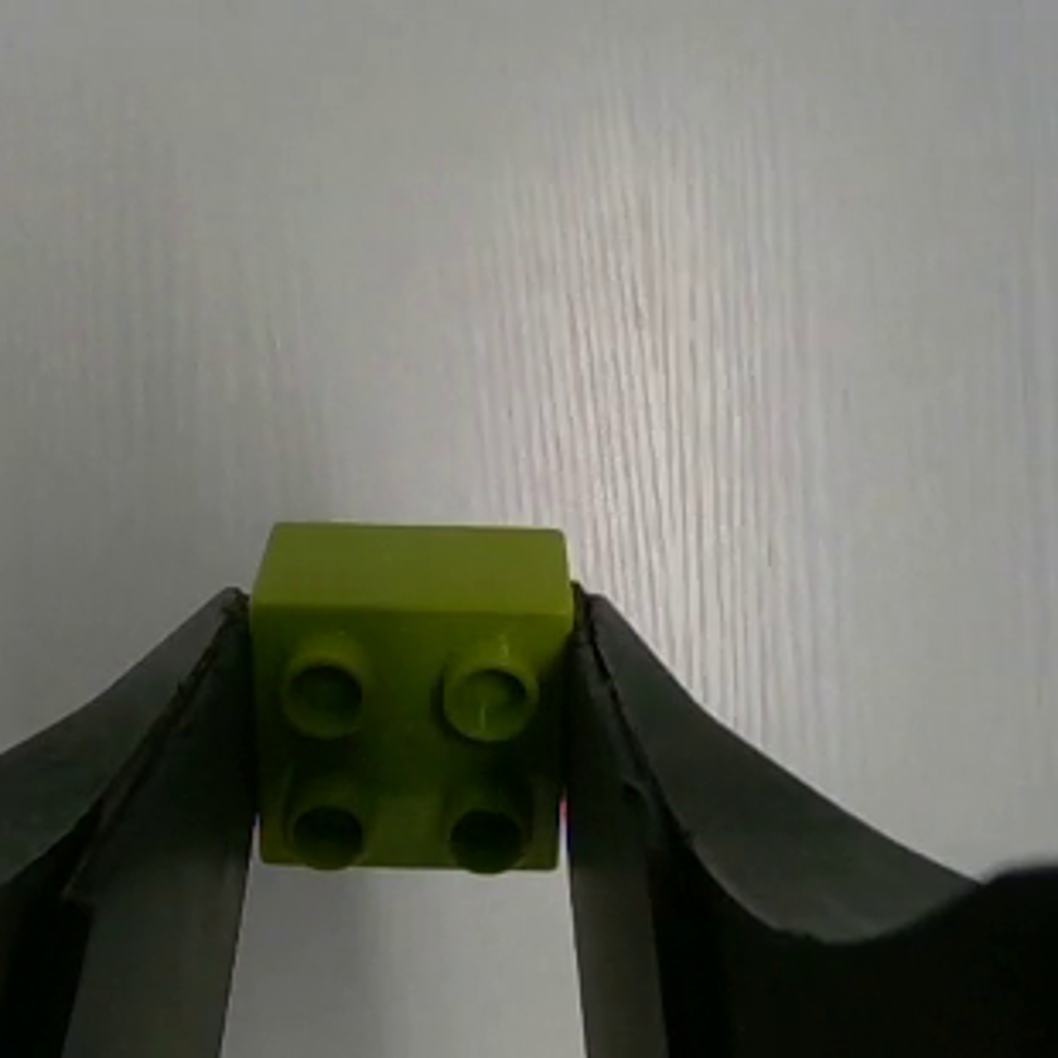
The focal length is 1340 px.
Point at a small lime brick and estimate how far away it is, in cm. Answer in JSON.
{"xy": [407, 643], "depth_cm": 12.8}
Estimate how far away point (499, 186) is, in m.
0.31
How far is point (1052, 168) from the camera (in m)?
0.32
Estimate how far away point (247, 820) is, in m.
0.13
